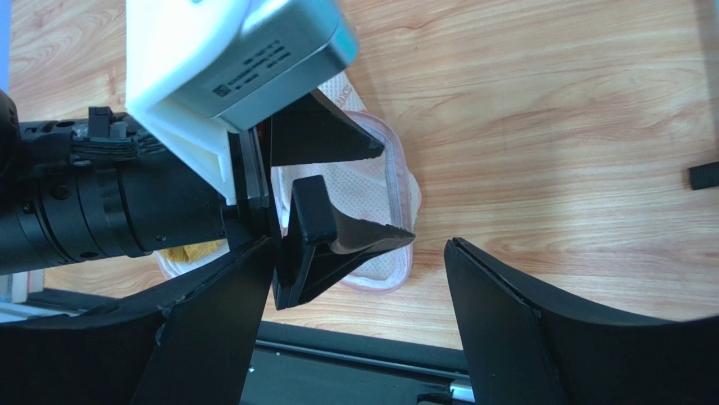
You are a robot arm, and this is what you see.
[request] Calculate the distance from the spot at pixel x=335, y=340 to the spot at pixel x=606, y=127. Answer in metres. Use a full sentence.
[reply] A string stretched from the spot at pixel x=335, y=340 to the spot at pixel x=606, y=127 would measure 0.255 metres.
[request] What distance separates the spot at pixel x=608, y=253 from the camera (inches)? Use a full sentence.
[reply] From where the picture was taken, the spot at pixel x=608, y=253 is about 8.8 inches away.
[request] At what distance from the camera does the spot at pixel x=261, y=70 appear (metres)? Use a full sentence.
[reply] The depth of the spot at pixel x=261, y=70 is 0.091 metres.
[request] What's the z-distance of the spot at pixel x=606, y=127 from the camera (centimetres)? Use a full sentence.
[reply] From the lens, the spot at pixel x=606, y=127 is about 22.5 centimetres away.
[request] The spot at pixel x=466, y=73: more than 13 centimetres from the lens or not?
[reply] Yes.
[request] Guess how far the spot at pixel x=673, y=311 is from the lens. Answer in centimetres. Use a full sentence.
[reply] The spot at pixel x=673, y=311 appears at a camera distance of 20.7 centimetres.
